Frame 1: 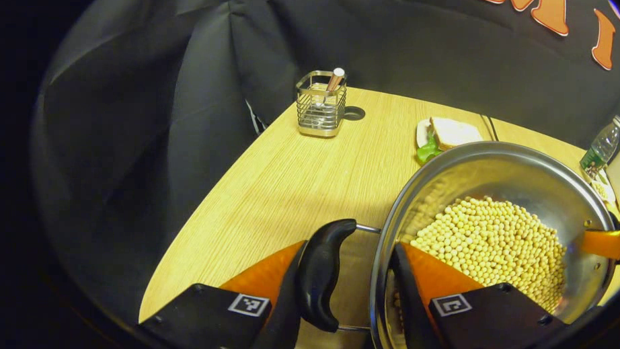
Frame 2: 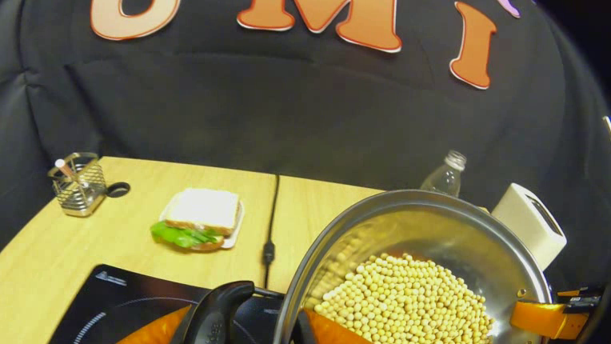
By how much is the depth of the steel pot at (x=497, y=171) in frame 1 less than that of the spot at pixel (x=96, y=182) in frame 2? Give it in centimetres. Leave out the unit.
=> 18.6
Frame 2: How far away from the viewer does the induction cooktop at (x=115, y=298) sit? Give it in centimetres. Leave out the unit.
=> 18.1
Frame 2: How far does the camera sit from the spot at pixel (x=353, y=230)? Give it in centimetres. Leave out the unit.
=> 19.7
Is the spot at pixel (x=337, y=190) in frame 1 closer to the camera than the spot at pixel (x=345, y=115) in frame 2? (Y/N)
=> Y
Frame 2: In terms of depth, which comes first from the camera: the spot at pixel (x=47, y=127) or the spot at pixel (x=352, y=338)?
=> spot at pixel (x=352, y=338)
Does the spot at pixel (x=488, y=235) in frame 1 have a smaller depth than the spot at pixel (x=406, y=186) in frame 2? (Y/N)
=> Y
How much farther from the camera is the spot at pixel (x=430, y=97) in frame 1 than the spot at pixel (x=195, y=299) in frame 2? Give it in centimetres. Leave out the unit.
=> 26.7
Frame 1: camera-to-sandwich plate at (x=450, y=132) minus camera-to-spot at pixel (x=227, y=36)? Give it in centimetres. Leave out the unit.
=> -16.3
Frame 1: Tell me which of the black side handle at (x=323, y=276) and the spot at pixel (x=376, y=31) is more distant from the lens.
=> spot at pixel (x=376, y=31)
